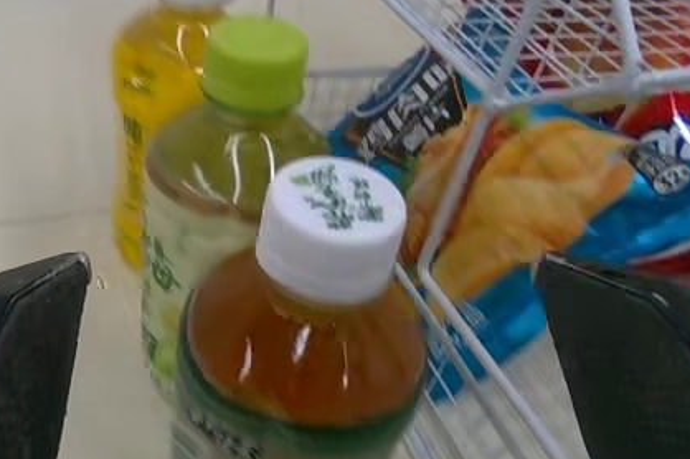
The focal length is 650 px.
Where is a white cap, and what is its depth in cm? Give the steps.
Pixel: (334, 213)
Edge pixels: (263, 213), (398, 247)
Size in pixels = sqrt((398 - 263)**2 + (247 - 213)**2) = 139 px
True size ~ 2.9 cm
Distance from the camera = focal length * true size / size in pixels = 650 * 2.9 / 139 = 13.6 cm
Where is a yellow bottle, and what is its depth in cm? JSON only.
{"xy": [159, 52], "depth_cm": 25.1}
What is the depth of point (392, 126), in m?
0.323
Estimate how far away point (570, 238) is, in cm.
24.9
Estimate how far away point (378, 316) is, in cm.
14.7
